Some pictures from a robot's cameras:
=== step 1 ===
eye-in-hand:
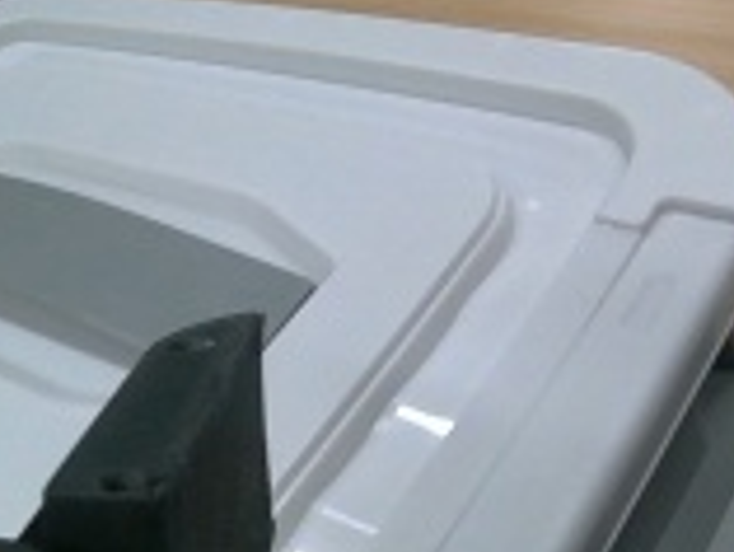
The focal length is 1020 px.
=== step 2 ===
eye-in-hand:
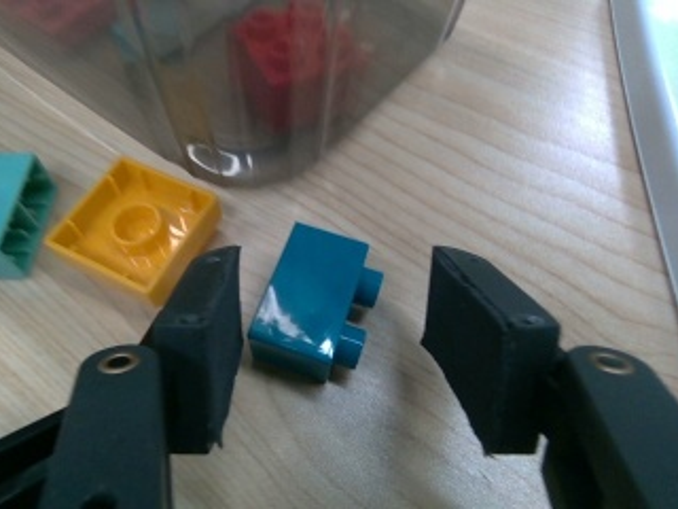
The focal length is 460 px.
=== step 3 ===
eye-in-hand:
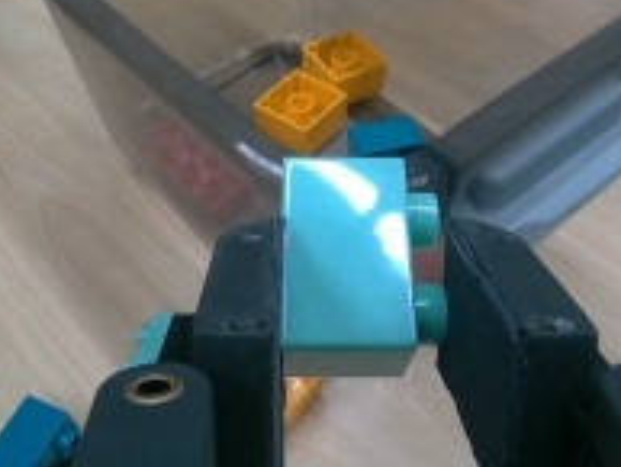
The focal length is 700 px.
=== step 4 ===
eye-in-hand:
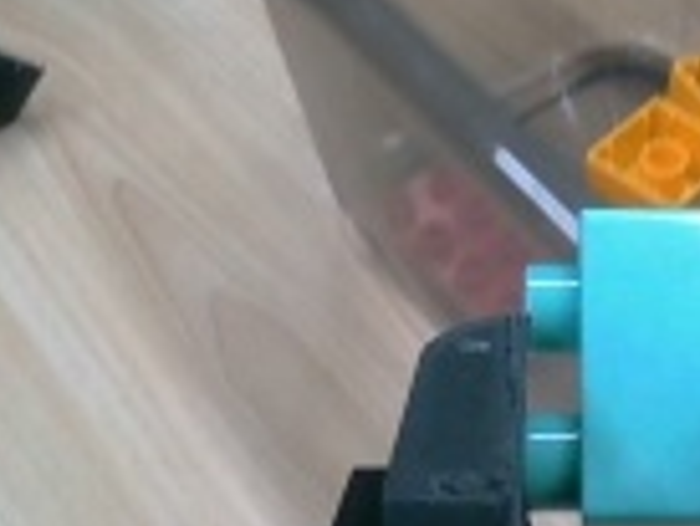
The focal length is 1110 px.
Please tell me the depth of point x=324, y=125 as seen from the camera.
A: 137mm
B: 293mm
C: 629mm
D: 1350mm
B
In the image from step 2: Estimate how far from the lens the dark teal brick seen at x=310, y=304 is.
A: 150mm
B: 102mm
B
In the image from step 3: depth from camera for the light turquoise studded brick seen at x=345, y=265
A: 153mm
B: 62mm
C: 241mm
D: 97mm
D
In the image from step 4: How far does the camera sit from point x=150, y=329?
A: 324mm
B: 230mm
A
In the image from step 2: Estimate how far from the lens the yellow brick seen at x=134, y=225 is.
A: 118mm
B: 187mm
A
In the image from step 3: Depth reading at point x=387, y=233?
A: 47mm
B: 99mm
B
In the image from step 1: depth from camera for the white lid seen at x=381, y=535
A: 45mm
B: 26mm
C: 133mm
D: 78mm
C
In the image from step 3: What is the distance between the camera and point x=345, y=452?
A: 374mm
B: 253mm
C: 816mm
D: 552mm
B
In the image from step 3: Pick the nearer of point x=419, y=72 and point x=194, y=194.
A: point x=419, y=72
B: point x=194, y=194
B
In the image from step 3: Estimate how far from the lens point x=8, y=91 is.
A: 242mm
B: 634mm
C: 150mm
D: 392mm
D
